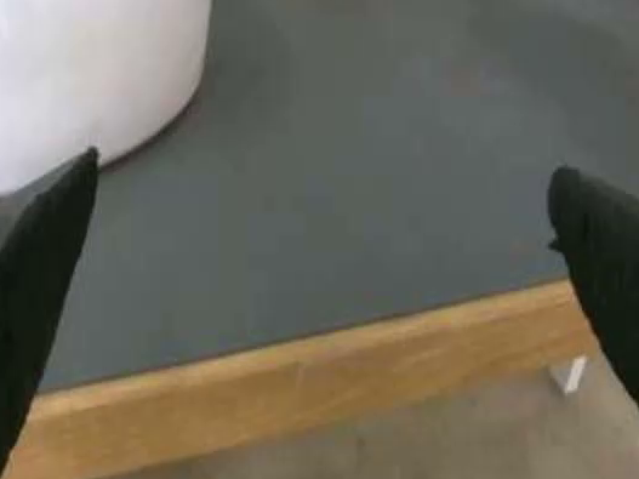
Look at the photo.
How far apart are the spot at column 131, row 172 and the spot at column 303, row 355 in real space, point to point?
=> Roughly 94 mm
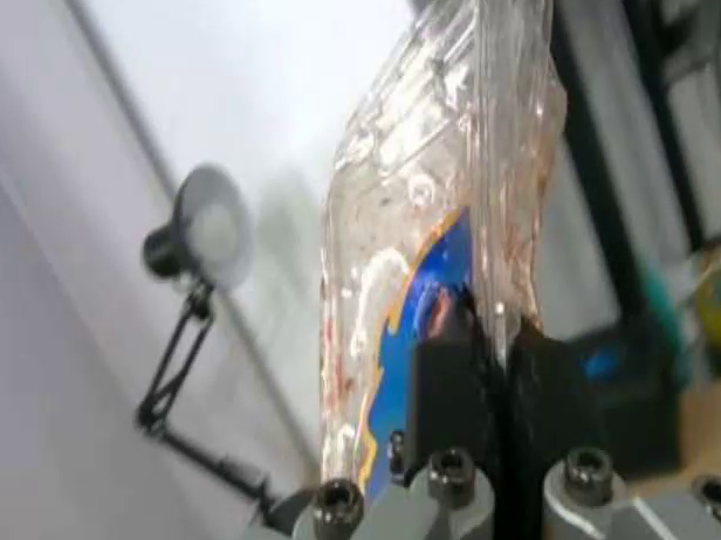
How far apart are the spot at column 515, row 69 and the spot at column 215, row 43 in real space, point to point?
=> Roughly 787 mm
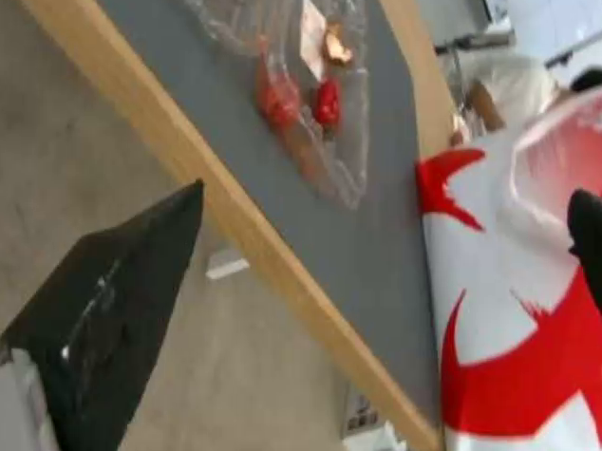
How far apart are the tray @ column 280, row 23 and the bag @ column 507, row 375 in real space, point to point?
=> Roughly 277 mm
